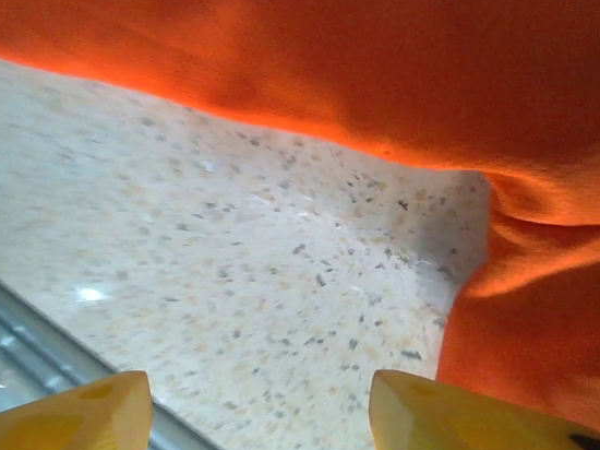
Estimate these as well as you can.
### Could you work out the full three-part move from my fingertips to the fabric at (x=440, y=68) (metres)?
0.04 meters right, 0.06 meters up and 0.03 meters forward from the fingertips.

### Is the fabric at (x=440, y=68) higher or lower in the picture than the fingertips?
The fabric at (x=440, y=68) is higher in the picture.

